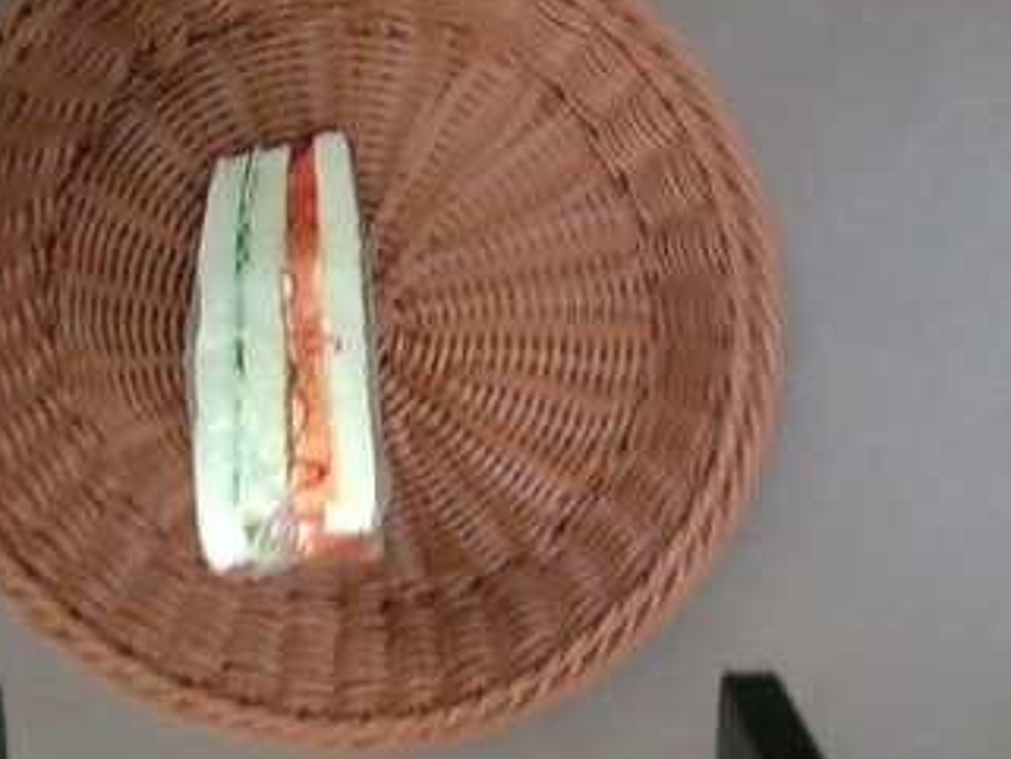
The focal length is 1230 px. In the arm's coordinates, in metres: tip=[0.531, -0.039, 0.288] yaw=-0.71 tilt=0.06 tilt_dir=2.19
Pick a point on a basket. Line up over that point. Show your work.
Basket: at (577, 303)
Spot straight below the gripper: (526, 322)
Offset right in the picture ~ 0.018 m
Offset up in the picture ~ 0.006 m
Picture right, in the arm's axes = (cos(yaw), sin(yaw)) = (cos(-0.71), sin(-0.71)) = (0.758, -0.652)
Picture up, in the arm's axes = (-sin(yaw), cos(yaw)) = (0.652, 0.758)
Move = offset right * picture right + offset up * picture up = 0.018 * (0.758, -0.652) + 0.006 * (0.652, 0.758) = (0.018, -0.007) m
Goal = tip + move = (0.531, -0.039) + (0.018, -0.007) = (0.549, -0.046) m
Length of the move = sqrt(0.018**2 + (-0.007)**2) = 0.019 m
Lined up to begin with (within 0.02 m)? 0.019 < 0.02, so yes
